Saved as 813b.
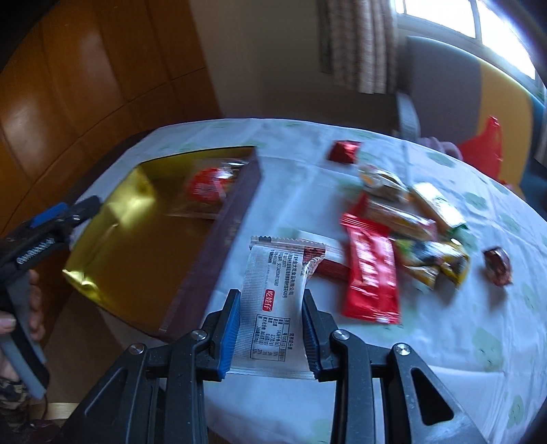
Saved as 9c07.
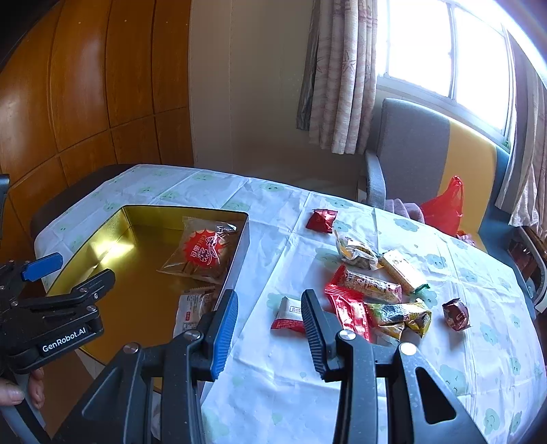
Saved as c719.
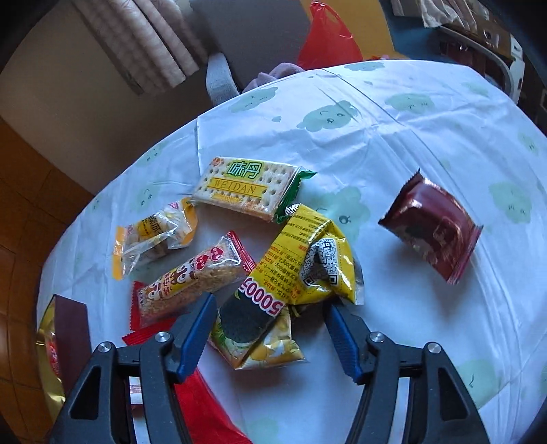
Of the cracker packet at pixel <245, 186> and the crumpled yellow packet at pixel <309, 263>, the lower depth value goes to the crumpled yellow packet.
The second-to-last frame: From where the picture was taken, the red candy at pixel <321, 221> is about 15 inches away.
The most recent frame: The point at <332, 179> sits 6 inches from the camera.
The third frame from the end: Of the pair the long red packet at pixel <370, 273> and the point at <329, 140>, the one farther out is the point at <329, 140>.
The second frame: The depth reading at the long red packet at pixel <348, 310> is 10 inches.
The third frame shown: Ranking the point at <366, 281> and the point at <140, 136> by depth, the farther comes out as the point at <140, 136>.
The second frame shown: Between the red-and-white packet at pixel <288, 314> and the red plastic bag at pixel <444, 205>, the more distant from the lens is the red plastic bag.
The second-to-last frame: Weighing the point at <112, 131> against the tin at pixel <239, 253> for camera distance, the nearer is the tin at pixel <239, 253>.
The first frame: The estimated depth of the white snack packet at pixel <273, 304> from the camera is 4 inches.
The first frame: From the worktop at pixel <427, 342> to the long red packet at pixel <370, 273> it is 4 inches.
